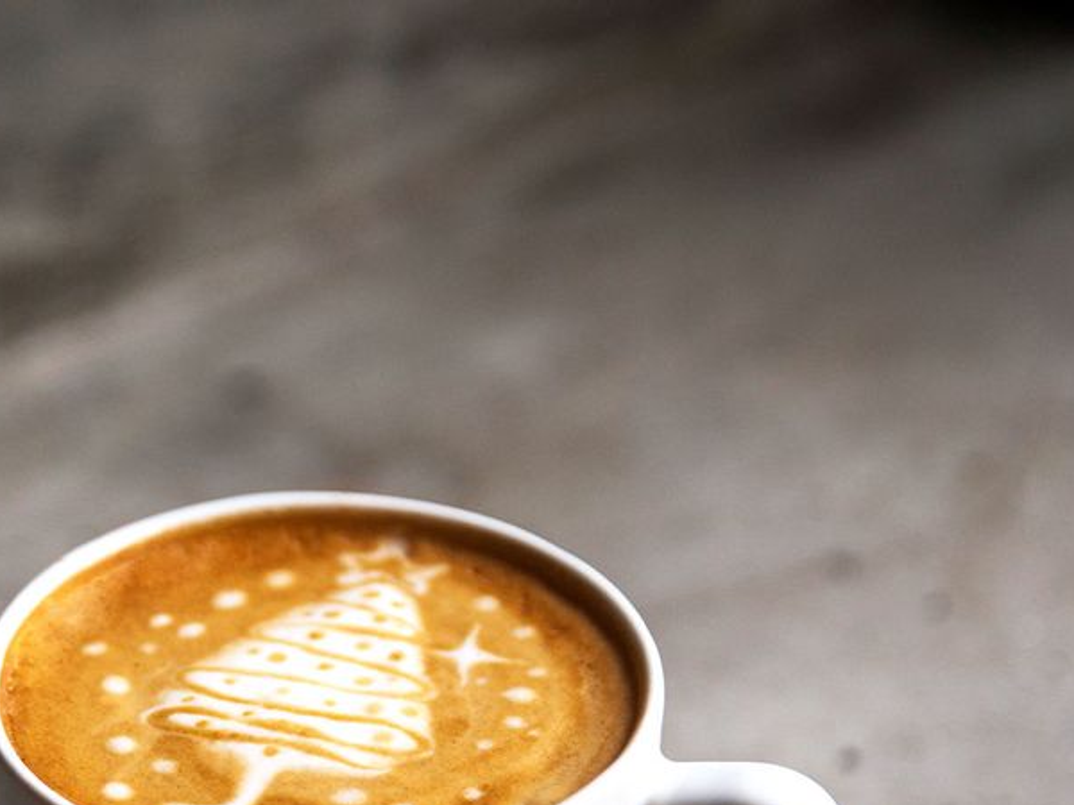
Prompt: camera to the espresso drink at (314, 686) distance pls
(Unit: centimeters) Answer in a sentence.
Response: The z-distance from the camera to the espresso drink at (314, 686) is 44.9 centimeters.

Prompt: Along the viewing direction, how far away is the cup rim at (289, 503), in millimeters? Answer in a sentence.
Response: Measured from the camera, the cup rim at (289, 503) is 484 millimeters away.

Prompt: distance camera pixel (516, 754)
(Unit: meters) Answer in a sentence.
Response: Seen from the camera, pixel (516, 754) lies at a depth of 0.434 meters.

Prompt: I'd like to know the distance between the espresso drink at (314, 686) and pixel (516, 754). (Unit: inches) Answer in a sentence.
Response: The vector from the espresso drink at (314, 686) to pixel (516, 754) has a length of 1.3 inches.

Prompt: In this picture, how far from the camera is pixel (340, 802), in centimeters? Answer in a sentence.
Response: Pixel (340, 802) lies at roughly 42.7 centimeters from the camera.

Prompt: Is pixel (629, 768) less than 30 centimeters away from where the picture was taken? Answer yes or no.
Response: No

